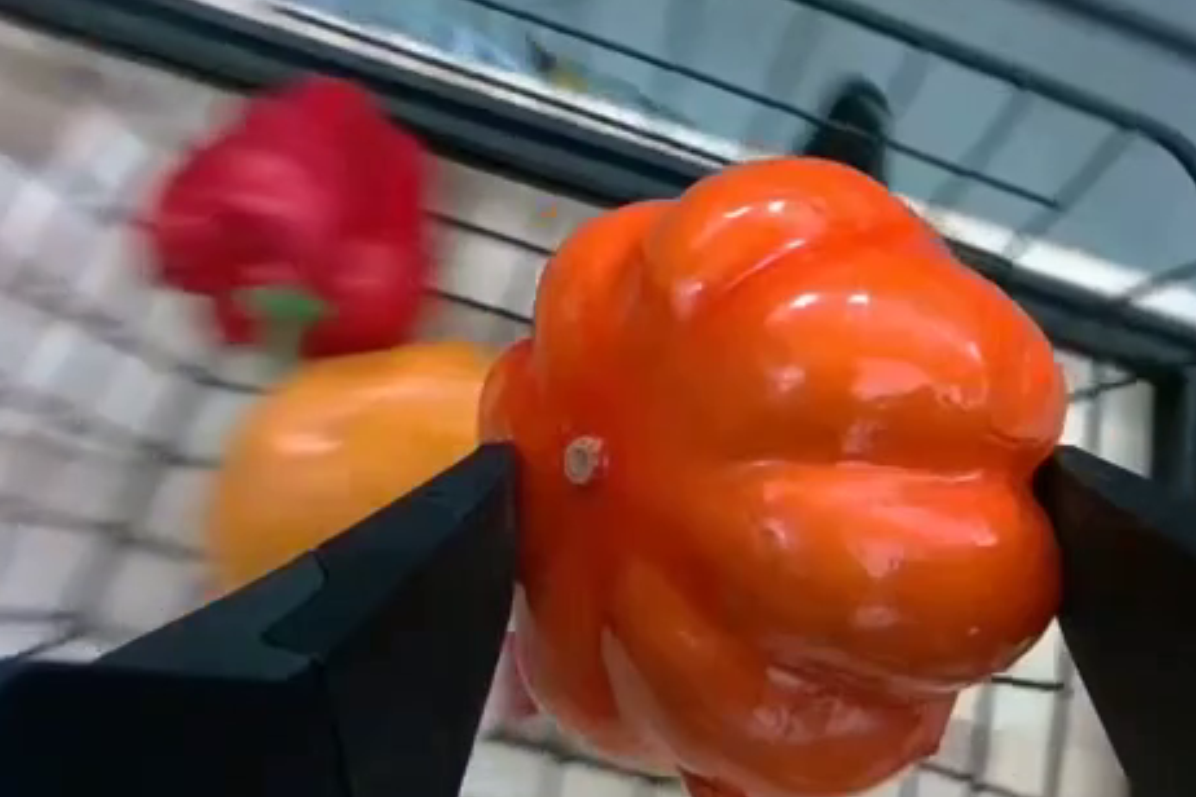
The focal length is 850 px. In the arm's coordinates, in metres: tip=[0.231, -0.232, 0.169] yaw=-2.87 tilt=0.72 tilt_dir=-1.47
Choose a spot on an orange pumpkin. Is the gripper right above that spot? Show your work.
Orange pumpkin: at (772, 469)
Where the gripper would land: (802, 490)
Gap right in the image ~ -0.009 m
Gap up in the image ~ -0.004 m
Image right, in the arm's axes = (cos(yaw), sin(yaw)) = (cos(-2.87), sin(-2.87)) = (-0.963, -0.268)
Image up, in the arm's axes = (-sin(yaw), cos(yaw)) = (0.268, -0.963)
Move = gap right * image right + gap up * image up = -0.009 * (-0.963, -0.268) + (-0.004) * (0.268, -0.963) = (0.008, 0.006) m
Target = tip + move = (0.231, -0.232) + (0.008, 0.006) = (0.239, -0.226) m
Distance to move = sqrt(0.008**2 + 0.006**2) = 0.010 m
Lined up (within 0.02 m)? 0.010 < 0.02, so yes
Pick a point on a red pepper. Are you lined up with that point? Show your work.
Red pepper: at (286, 210)
Where the gripper would land: (802, 490)
Gap right in the image ~ -0.105 m
Gap up in the image ~ 0.081 m
Image right, in the arm's axes = (cos(yaw), sin(yaw)) = (cos(-2.87), sin(-2.87)) = (-0.963, -0.268)
Image up, in the arm's axes = (-sin(yaw), cos(yaw)) = (0.268, -0.963)
Move = gap right * image right + gap up * image up = -0.105 * (-0.963, -0.268) + 0.081 * (0.268, -0.963) = (0.123, -0.050) m
Target = tip + move = (0.231, -0.232) + (0.123, -0.050) = (0.354, -0.282) m
Distance to move = sqrt(0.123**2 + (-0.050)**2) = 0.133 m
Lined up (within 0.02 m)? 0.133 >= 0.02, so no
